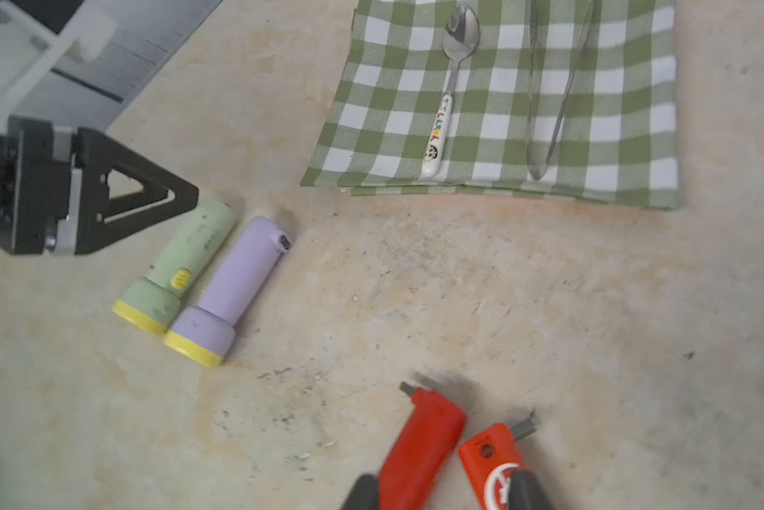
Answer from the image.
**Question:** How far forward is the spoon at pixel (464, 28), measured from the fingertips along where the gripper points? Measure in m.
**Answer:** 0.413 m.

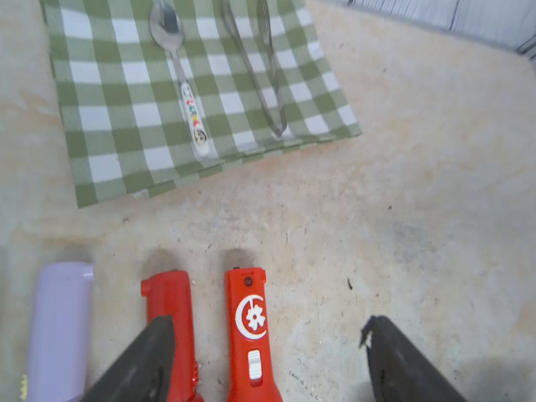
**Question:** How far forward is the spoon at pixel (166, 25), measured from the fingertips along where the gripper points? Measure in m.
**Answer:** 0.290 m.

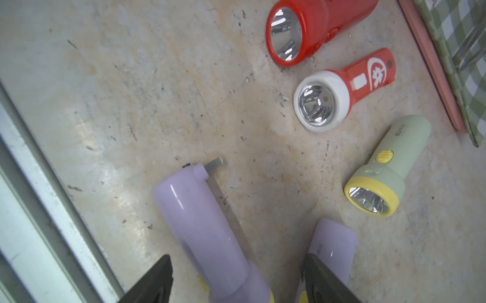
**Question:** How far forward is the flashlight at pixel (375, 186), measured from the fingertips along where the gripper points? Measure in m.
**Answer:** 0.072 m.

